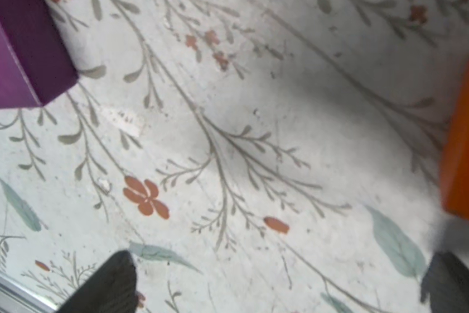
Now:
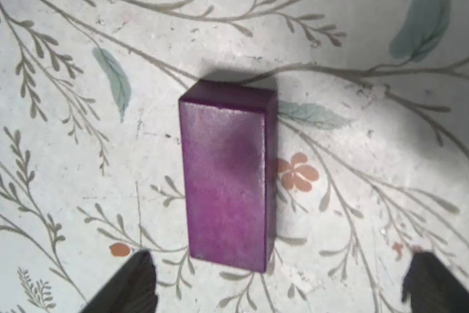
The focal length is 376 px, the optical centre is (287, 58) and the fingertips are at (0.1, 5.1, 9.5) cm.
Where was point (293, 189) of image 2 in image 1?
[62, 0]
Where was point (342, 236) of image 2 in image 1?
[132, 46]
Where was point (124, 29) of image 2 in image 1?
out of view
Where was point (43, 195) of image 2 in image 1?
out of view
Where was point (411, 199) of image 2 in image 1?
out of view
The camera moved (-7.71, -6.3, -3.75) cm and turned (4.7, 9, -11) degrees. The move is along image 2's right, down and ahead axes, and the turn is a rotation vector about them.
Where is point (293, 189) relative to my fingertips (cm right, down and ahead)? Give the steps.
In image 1: (62, 0)
Lens distortion: small
With the camera's turn undone = (62, 0) rotated by (-4.7, -9, 11) degrees = (-8, -25)
Shift in x = -8 - 293 = -301 px
Pixels from centre = -8 - 287 = -295 px
Depth = (focal length × move right - pixels from centre × move ahead) / shift = (376 × (-7.71) - (-295) × (-3.75)) / (-301) = (-2898.96 - 1106.25) / (-301) = -4005.21 / (-301) = 13.3 cm
Right of the camera ≈ 0.2 cm
Down from the camera ≈ 4.3 cm
From the fingertips = (right, down, depth) - fingertips = (0.2, 4.3, 13.3) - (0.1, 5.1, 9.5) = (0.1, -0.8, 3.8) cm
Between the fingers? no
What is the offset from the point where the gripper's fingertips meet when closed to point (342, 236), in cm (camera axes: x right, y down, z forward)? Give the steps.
In image 1: (132, 46)
Lens distortion: small
With the camera's turn undone = (132, 46) rotated by (-4.7, -9, 11) degrees = (61, 39)
Shift in x = 61 - 342 = -281 px
Pixels from centre = 61 - 287 = -226 px
Depth = (focal length × move right - pixels from centre × move ahead) / shift = (376 × (-7.71) - (-226) × (-3.75)) / (-281) = (-2898.96 - 847.5) / (-281) = -3746.46 / (-281) = 13.3 cm
Right of the camera ≈ 2.0 cm
Down from the camera ≈ 5.9 cm
From the fingertips = (right, down, depth) - fingertips = (2.0, 5.9, 13.3) - (0.1, 5.1, 9.5) = (1.9, 0.8, 3.8) cm
Between the fingers? no
